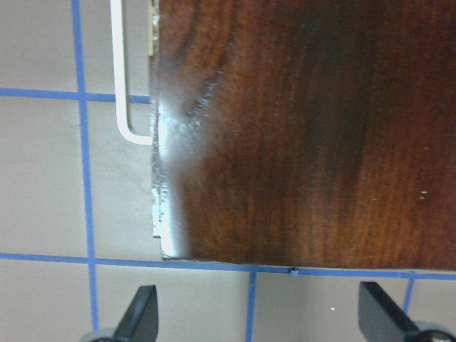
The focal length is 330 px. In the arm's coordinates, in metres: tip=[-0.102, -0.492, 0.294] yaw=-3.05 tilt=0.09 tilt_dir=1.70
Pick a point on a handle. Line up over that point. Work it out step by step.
Handle: at (122, 105)
Going straight down, the gripper lands at: (246, 223)
Gap right in the picture ≈ -0.100 m
Gap up in the picture ≈ 0.089 m
Picture right, in the arm's axes = (cos(yaw), sin(yaw)) = (cos(-3.05), sin(-3.05)) = (-0.996, -0.091)
Picture up, in the arm's axes = (-sin(yaw), cos(yaw)) = (0.091, -0.996)
Move = gap right · picture right + gap up · picture up = -0.100 · (-0.996, -0.091) + 0.089 · (0.091, -0.996) = (0.108, -0.080) m
Target = tip + move = (-0.102, -0.492) + (0.108, -0.080) = (0.006, -0.572) m
Length of the move = √(0.108² + (-0.080)²) = 0.134 m
Lined up to begin with (within 0.02 m)? 0.134 ≥ 0.02, so no
